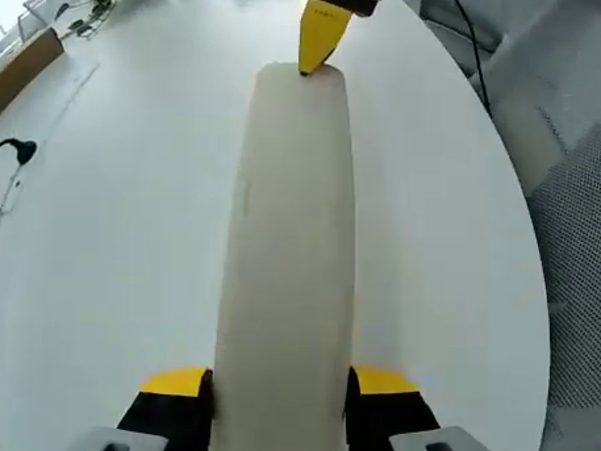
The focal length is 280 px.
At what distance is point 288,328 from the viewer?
0.314 feet

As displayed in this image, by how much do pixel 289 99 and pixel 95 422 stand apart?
0.839ft

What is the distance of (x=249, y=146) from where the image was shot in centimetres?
12.6

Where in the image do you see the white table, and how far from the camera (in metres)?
[115,266], 0.176 metres

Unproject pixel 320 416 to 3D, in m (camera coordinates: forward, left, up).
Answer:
(0.084, -0.008, -0.069)

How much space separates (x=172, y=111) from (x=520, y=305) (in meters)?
0.365

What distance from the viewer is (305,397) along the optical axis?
86 mm

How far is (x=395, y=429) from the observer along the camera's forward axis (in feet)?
0.201

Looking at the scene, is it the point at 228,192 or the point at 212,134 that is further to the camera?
the point at 212,134

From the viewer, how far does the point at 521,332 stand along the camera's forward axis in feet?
0.510

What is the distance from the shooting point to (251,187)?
117 millimetres

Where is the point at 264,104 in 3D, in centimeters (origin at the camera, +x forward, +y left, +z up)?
(13.7, 1.8, 6.4)

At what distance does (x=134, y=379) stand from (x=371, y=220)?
0.200 metres

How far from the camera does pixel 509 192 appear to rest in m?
0.211

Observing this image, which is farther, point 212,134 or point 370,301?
point 212,134

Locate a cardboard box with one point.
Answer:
[9,75]

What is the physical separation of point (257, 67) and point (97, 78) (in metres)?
0.270

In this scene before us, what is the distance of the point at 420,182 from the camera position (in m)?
0.209

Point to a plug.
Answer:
(25, 151)

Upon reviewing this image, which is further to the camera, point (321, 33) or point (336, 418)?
point (321, 33)
